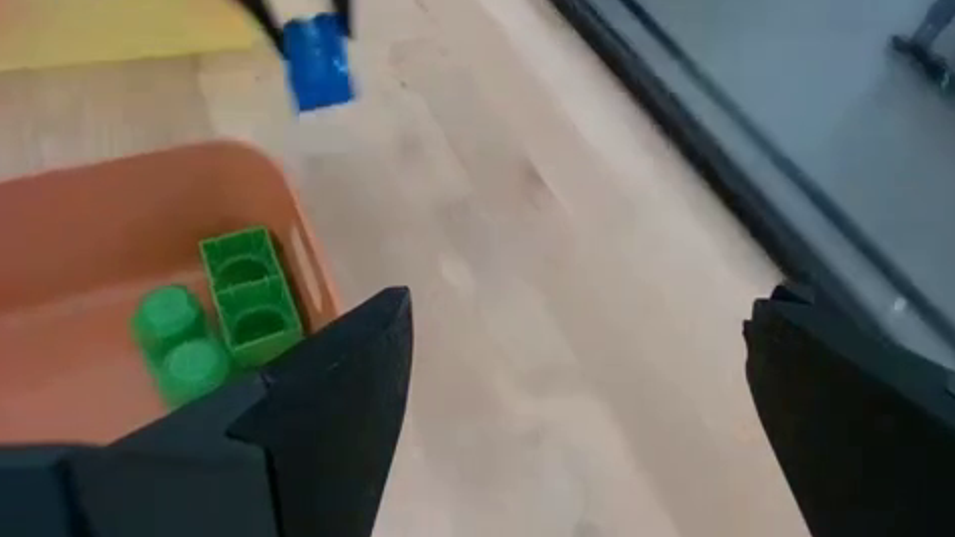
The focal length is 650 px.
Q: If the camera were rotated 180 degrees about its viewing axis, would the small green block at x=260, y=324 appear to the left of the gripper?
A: no
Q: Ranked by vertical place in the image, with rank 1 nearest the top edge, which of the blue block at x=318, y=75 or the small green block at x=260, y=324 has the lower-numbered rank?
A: the blue block
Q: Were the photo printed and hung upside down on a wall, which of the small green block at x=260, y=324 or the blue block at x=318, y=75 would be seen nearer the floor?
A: the blue block
